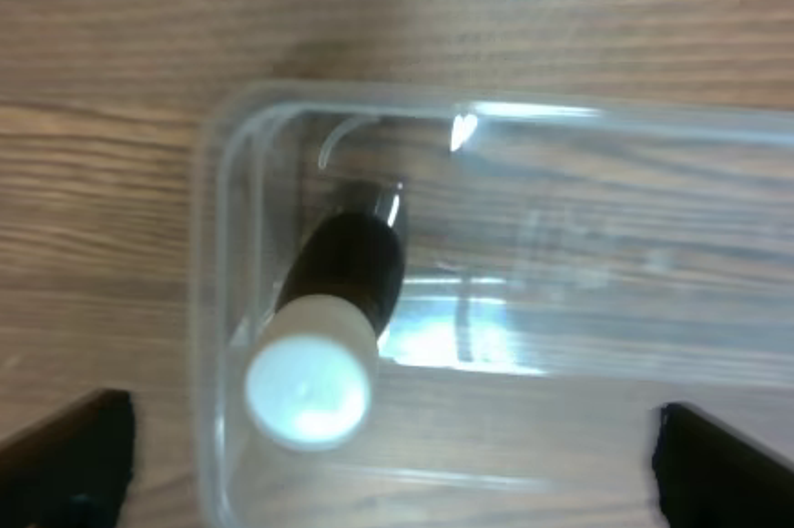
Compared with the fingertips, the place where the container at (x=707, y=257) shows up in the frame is higher.
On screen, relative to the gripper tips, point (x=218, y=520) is lower.
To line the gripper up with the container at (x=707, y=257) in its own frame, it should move 13 centimetres to the right and 5 centimetres down.
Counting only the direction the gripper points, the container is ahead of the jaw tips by 14 centimetres.
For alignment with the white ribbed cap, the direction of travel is left.
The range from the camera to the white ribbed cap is 13 centimetres.
